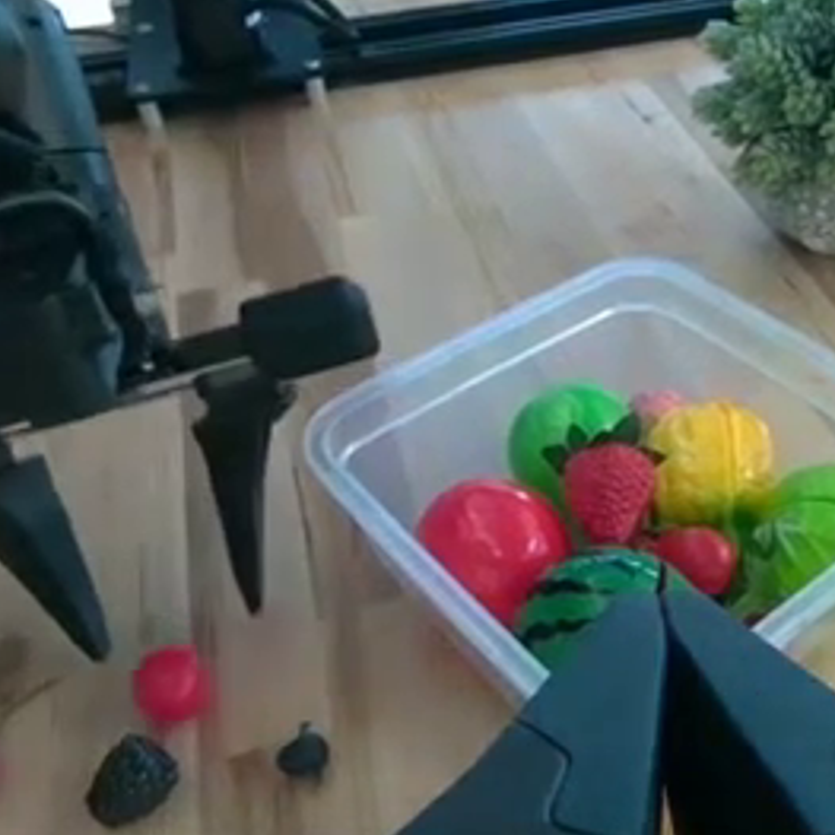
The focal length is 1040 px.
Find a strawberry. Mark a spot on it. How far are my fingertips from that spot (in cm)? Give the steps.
Where the fingertips would meet: at (665, 636), depth ≈ 10.9 cm
Strawberry: at (604, 465), depth ≈ 35.9 cm
Ahead = object depth − fingertip depth = 35.9 − 10.9 = 25.0 cm
Right of the fingertips ≈ 0.3 cm
Down from the fingertips ≈ -1.7 cm
Straight-line distance = √(ahead² + right² + down²) = √(25.0² + 0.3² + (-1.7)²) = 25.1 cm
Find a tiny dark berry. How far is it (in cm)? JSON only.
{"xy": [131, 785], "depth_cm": 31.4}
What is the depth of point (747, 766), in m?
0.07
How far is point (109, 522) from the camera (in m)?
0.41
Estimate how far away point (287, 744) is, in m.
0.33
